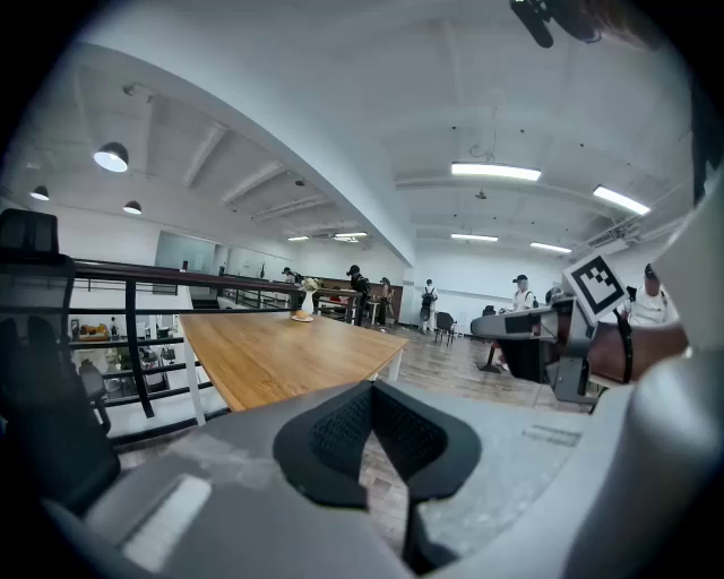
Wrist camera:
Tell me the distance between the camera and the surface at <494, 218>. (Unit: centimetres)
377 centimeters
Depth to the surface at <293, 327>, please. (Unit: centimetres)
94 centimeters
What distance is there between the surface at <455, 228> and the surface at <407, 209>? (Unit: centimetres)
157 centimeters
